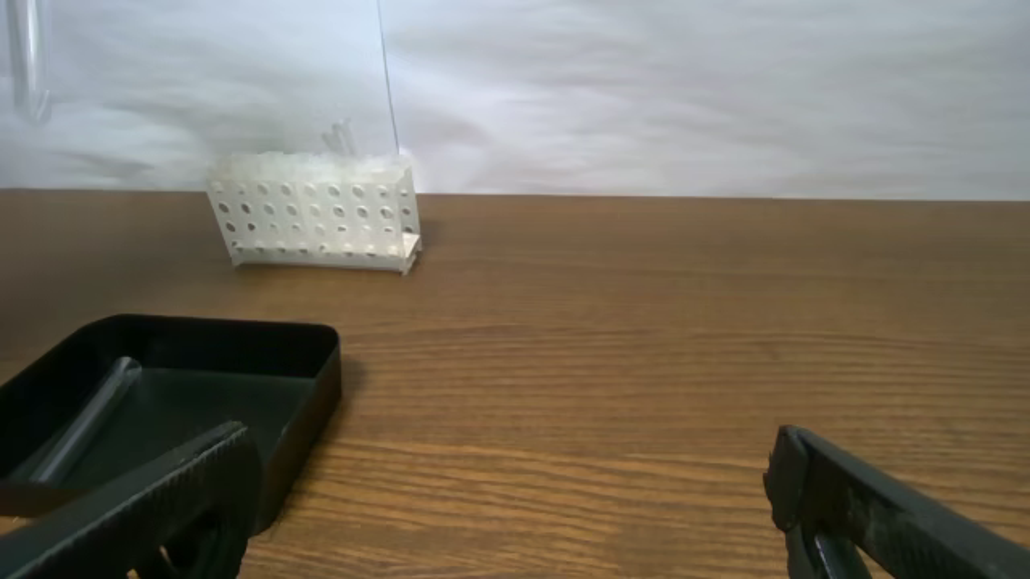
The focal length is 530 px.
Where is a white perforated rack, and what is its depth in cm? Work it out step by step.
Pixel: (313, 209)
Edges: (213, 206), (417, 216)
Span in pixels = sqrt((417 - 213)^2 + (216 - 206)^2) = 204 px
Real span: about 18.3 cm
Depth = focal length * real span / span in pixels = 530 * 18.3 / 204 = 47.5 cm
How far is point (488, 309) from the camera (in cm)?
43.5
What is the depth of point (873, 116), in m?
0.548
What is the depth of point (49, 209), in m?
0.639
